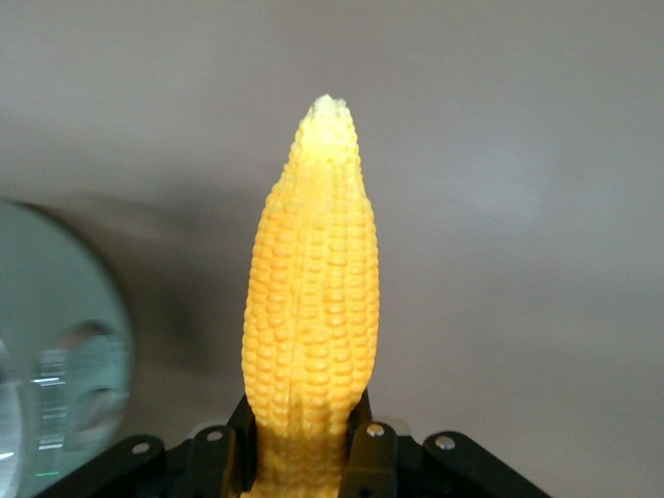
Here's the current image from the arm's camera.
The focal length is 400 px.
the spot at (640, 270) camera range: 333 mm
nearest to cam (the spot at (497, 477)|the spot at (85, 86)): the spot at (497, 477)
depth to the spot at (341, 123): 124 mm
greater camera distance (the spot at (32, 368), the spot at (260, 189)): the spot at (260, 189)
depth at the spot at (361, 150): 324 mm
